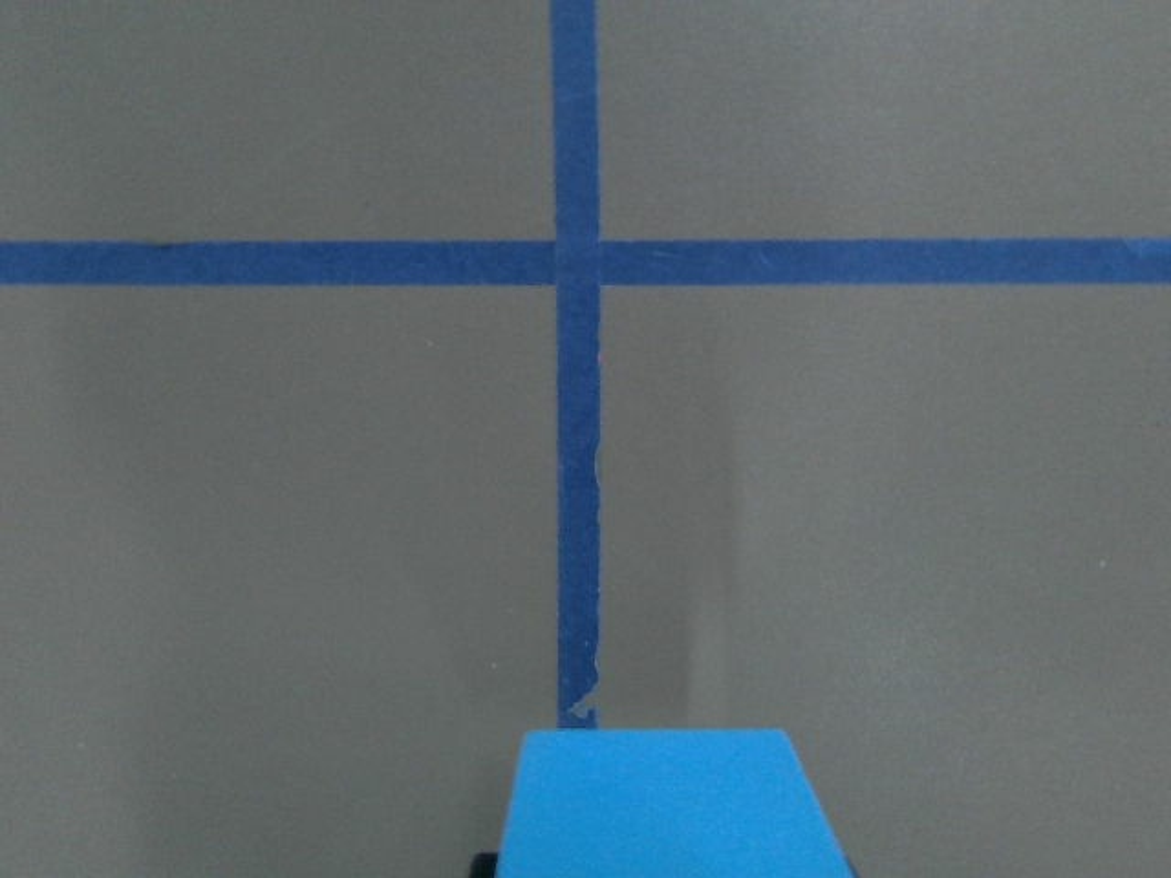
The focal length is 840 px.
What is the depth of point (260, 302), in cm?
19.4
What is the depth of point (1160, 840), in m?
0.202
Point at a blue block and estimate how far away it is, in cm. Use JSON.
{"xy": [608, 803], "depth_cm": 13.6}
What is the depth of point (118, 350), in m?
0.196
